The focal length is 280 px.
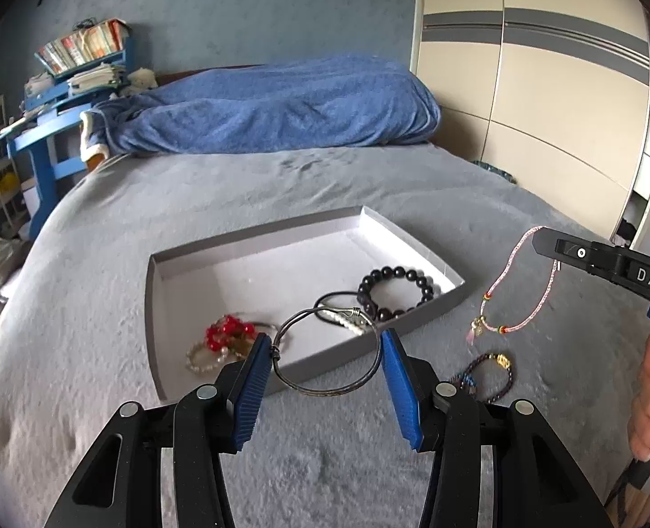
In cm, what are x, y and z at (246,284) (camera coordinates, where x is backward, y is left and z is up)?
(-29.4, 8.6, -2.2)

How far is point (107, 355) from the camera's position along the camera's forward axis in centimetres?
19.5

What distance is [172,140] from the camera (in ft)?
2.53

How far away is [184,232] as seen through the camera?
385 mm

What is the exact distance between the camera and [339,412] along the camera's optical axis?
18.3cm

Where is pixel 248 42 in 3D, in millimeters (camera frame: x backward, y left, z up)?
(-1238, 472, 1358)

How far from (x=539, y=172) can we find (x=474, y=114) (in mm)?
556

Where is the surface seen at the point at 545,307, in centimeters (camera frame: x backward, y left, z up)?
(-28.0, -29.6, -5.7)

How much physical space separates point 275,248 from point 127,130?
83.1 cm

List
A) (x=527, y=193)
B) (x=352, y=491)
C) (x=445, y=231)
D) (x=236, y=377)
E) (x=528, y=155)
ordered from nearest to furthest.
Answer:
(x=236, y=377)
(x=352, y=491)
(x=445, y=231)
(x=527, y=193)
(x=528, y=155)

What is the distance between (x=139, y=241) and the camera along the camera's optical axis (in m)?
0.36

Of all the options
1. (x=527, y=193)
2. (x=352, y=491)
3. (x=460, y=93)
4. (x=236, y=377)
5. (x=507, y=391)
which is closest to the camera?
(x=236, y=377)

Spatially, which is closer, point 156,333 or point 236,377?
point 236,377

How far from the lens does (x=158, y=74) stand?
1129 mm

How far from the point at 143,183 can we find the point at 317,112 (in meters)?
0.66

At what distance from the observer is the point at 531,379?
19.5 centimetres

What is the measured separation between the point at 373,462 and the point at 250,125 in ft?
3.15

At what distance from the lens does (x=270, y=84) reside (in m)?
0.94

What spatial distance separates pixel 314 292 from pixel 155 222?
32.2cm

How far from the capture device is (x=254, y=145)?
2.822 ft

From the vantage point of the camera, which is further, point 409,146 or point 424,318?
point 409,146

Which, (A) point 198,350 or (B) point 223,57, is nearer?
(A) point 198,350

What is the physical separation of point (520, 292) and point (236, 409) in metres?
0.37
